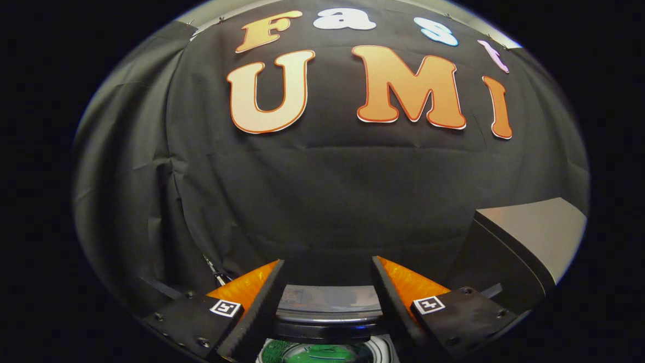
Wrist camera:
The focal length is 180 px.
### Along the viewing direction, how far away is the surface at column 434, row 94? (in mm)
401 mm.

### Compute the norm of the vector from the surface at column 386, row 113 to the surface at column 324, row 97. (in mm)
181 mm.

### Please compare the surface at column 467, row 229 and the surface at column 374, row 73 and say which is nearer to the camera.
The surface at column 374, row 73.

### The surface at column 308, row 114 is how far from the camera? (in mm)
469 mm.

### What depth would a depth sensor at the camera report for the surface at column 324, row 97? (in mm)
450 mm.

### How far does the surface at column 467, row 229 sit from the surface at column 308, row 114? (in mm)
760 mm.

